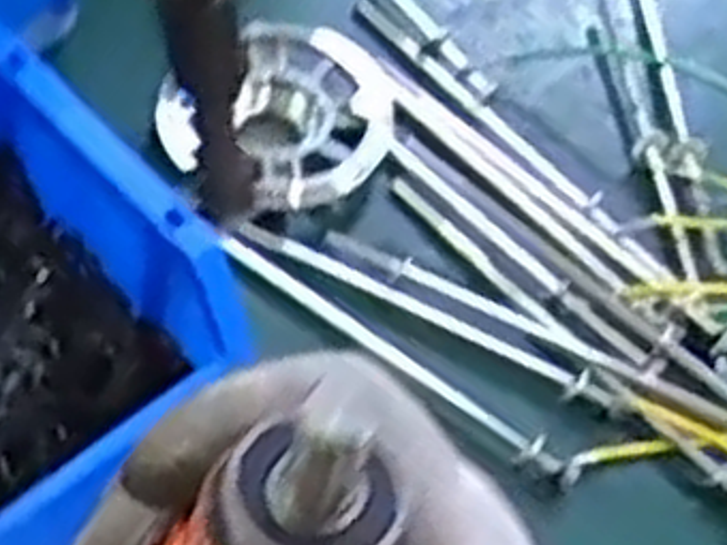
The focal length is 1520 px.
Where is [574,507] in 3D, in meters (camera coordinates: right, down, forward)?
(0.064, 0.073, 0.483)

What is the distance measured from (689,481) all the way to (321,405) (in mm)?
257

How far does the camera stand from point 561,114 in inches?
22.10

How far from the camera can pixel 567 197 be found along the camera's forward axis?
538 millimetres

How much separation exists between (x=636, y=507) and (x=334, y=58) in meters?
0.19

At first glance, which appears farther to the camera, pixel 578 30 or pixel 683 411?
pixel 578 30

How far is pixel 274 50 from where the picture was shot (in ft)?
1.79

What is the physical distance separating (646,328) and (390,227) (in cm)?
8.9

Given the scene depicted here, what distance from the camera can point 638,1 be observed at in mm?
607

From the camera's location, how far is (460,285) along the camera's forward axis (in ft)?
1.68

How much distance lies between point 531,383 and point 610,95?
0.12 metres

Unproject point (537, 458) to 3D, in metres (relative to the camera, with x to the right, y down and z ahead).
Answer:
(0.053, 0.058, 0.482)

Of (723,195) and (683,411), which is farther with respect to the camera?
(723,195)

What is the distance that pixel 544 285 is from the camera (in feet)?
1.69

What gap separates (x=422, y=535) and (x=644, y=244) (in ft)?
0.93

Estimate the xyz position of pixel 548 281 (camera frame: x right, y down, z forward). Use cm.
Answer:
(6.0, 0.3, 51.7)

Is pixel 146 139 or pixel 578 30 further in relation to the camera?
pixel 578 30

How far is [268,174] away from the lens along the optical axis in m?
0.52

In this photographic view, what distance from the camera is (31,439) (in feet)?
1.46

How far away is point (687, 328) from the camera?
1.677 ft

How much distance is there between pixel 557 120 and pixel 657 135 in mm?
35
